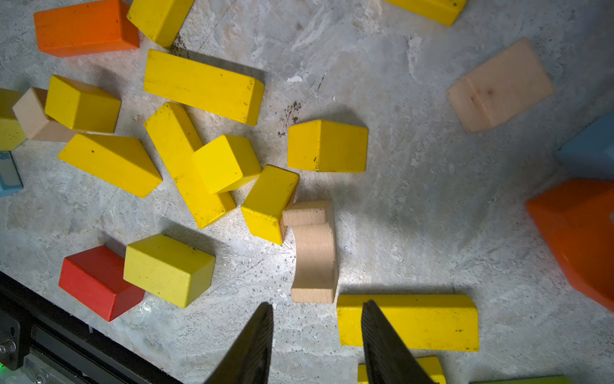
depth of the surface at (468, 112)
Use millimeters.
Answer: Roughly 125 mm from the viewpoint.
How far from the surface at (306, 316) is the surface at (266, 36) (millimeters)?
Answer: The distance is about 203 mm.
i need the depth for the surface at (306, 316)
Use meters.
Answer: The camera is 0.18 m from the surface at (306, 316).
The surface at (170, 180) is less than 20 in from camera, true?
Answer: Yes.
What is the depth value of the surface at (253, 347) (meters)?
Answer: Close to 0.07 m.
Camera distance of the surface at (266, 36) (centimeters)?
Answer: 16 cm, roughly.
